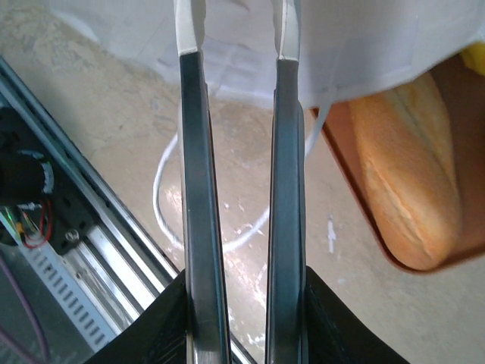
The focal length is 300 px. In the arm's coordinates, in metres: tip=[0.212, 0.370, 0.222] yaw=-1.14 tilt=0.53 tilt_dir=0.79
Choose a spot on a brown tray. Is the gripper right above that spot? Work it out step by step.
Brown tray: at (462, 98)
Going straight down, the gripper lands at: (247, 281)
Offset right in the image ≈ 0.155 m
Offset up in the image ≈ 0.106 m
Image right, in the arm's axes = (cos(yaw), sin(yaw)) = (cos(-1.14), sin(-1.14)) = (0.418, -0.909)
Image up, in the arm's axes = (-sin(yaw), cos(yaw)) = (0.909, 0.418)
Move = offset right * image right + offset up * image up = 0.155 * (0.418, -0.909) + 0.106 * (0.909, 0.418) = (0.161, -0.097) m
Target = tip + move = (0.212, 0.370) + (0.161, -0.097) = (0.373, 0.273) m
Distance to move = sqrt(0.161^2 + (-0.097)^2) = 0.188 m
Lined up (within 0.02 m)? 0.188 >= 0.02, so no
